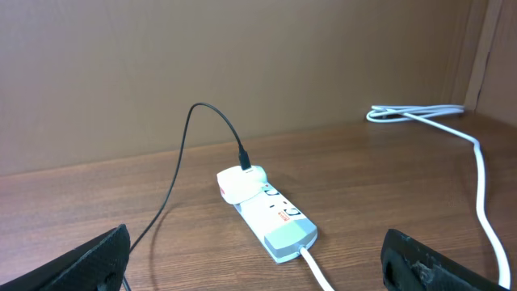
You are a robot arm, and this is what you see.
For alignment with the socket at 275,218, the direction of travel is right.
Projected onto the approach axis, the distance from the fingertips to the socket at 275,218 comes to 19.6 cm.
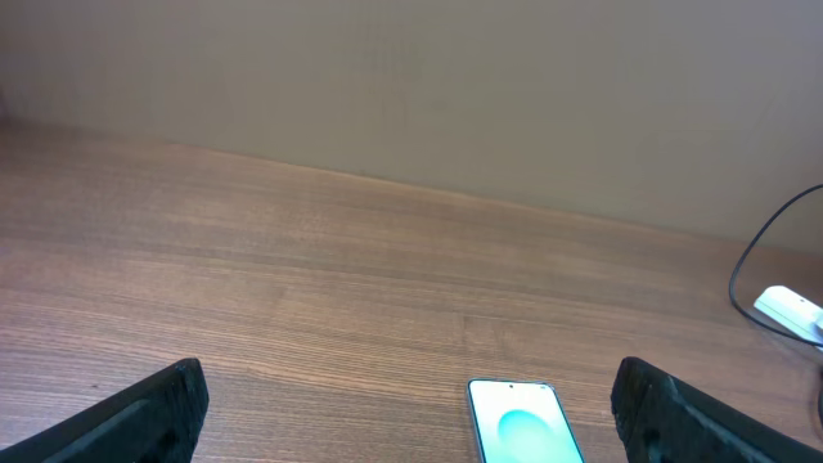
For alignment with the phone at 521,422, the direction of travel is right.
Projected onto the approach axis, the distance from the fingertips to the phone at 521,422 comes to 13.6 cm.
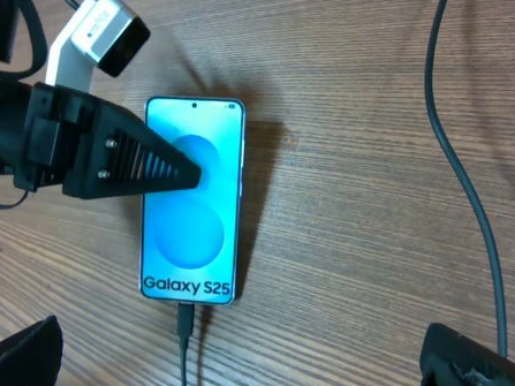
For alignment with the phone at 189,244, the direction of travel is left.
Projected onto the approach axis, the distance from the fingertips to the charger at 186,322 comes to 14.5 cm.
